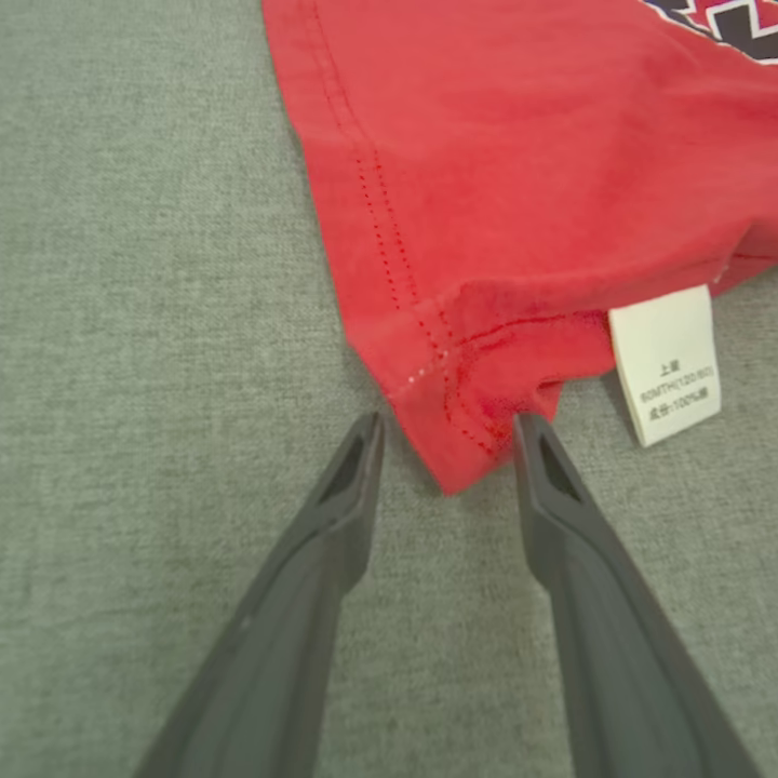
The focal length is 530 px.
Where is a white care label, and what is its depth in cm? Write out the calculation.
Location: (661, 327)
Edge pixels: (655, 298), (688, 426)
Span in pixels = sqrt((688 - 655)**2 + (426 - 298)**2) = 132 px
Physical span ~ 3.0 cm
Depth = focal length * physical span / span in pixels = 530 * 3.0 / 132 = 12.0 cm
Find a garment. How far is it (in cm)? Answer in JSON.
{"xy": [585, 155], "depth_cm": 14.9}
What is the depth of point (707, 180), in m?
0.151
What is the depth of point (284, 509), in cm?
9.8
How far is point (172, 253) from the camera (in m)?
0.117
